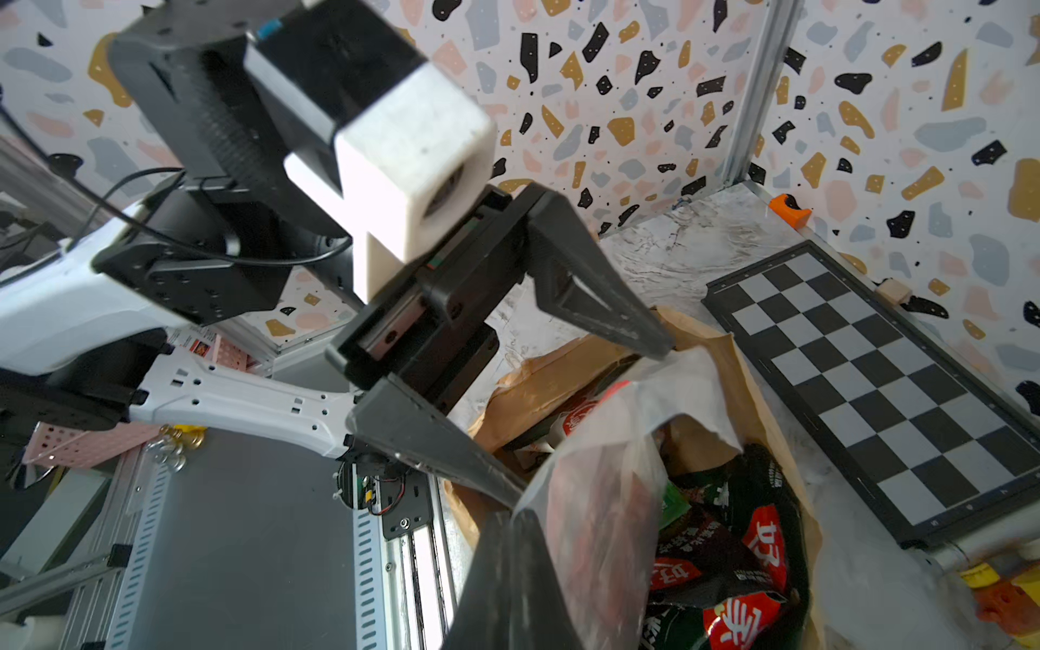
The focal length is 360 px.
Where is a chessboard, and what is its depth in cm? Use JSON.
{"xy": [929, 443], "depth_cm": 40.2}
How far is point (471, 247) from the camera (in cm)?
14.7
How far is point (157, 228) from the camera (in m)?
0.17
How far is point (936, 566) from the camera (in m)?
0.37
